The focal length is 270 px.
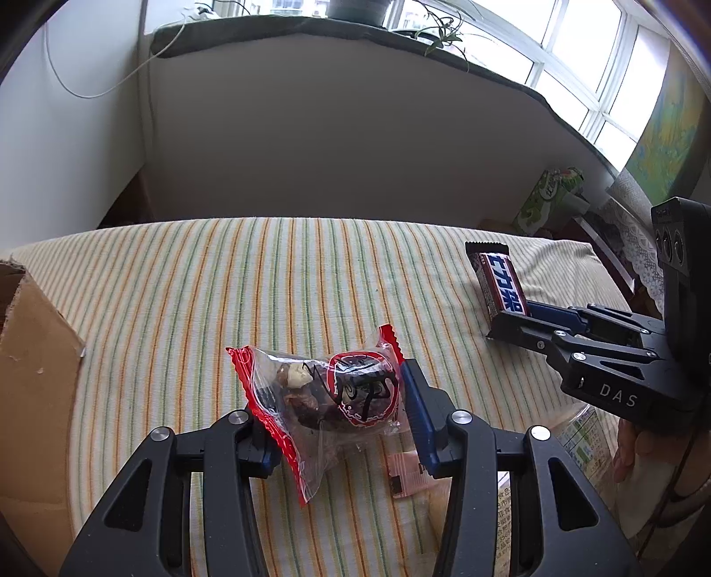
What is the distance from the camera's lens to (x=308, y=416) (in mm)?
87

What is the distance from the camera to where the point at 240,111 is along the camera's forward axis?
423 millimetres

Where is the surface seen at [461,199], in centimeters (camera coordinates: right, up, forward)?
(31.8, 27.6, 70.5)

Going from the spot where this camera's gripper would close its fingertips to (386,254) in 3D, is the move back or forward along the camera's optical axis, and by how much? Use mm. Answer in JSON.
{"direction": "forward", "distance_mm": 60}

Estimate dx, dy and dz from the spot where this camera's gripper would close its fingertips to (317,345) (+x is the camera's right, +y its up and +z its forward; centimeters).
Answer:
(-1.7, 0.9, 0.8)

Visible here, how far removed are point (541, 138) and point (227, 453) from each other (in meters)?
0.897

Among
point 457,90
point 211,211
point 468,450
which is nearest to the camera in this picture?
point 468,450

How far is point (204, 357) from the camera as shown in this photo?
0.120 m

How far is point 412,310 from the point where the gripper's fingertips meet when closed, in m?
0.058

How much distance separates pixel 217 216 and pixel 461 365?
2.180 feet

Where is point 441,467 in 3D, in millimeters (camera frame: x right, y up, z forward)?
(26, -49, 63)

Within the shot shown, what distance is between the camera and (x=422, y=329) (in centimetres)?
15.8

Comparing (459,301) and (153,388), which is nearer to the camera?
(153,388)

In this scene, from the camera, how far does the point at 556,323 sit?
149mm

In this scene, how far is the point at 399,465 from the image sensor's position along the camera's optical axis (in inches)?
4.22

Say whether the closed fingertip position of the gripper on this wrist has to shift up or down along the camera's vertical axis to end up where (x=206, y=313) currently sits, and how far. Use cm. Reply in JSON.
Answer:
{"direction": "up", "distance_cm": 2.5}

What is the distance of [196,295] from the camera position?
138 mm

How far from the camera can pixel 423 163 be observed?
1.940ft

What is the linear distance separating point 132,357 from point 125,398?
23mm

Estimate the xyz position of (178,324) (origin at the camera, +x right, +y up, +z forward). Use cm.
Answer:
(-9.2, -1.5, 12.6)

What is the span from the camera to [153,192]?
51.4cm

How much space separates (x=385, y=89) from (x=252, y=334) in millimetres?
544

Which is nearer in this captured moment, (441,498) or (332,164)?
(441,498)

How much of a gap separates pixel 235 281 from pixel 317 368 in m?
0.087

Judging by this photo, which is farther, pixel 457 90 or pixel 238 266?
pixel 457 90

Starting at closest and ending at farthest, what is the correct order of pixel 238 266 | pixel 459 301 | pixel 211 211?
pixel 238 266 → pixel 459 301 → pixel 211 211

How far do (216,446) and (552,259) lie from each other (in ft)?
1.139
